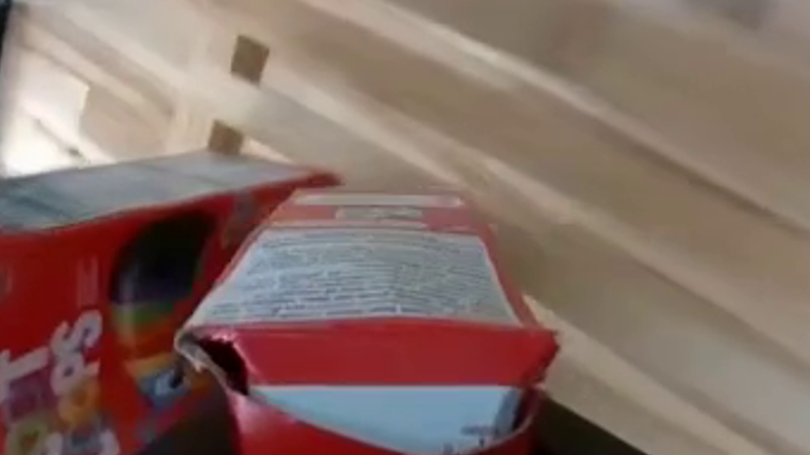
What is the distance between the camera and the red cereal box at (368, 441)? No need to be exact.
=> 3 inches
